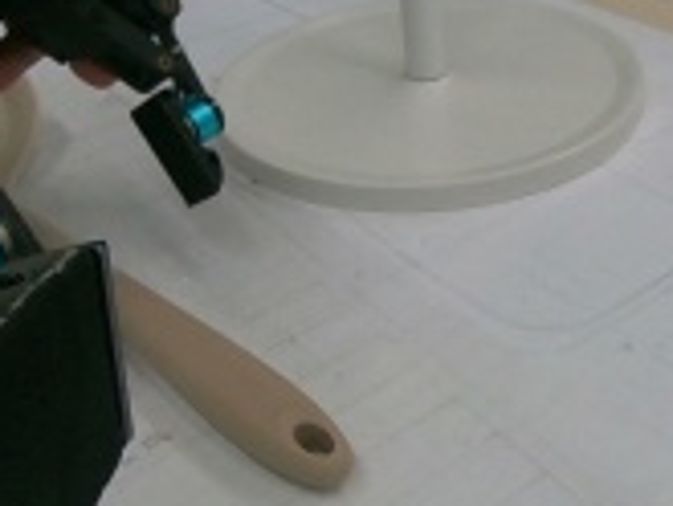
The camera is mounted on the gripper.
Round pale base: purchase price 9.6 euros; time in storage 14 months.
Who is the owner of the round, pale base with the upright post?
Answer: The photo does not show who owns it, so I cannot tell.
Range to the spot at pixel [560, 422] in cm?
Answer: 25.5 centimetres
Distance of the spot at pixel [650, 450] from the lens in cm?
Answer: 24.1 centimetres
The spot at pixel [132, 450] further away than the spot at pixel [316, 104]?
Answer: Nope
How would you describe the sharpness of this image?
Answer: Soft and somewhat blurry.
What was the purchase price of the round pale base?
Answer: The purchase price of the round pale base was 9.6 euros.
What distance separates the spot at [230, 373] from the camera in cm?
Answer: 27.0 centimetres
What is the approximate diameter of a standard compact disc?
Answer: A standard compact disc is approximately 12 centimetres in diameter.
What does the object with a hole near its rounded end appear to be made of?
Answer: It appears to be made of wood or a wood-coloured plastic.
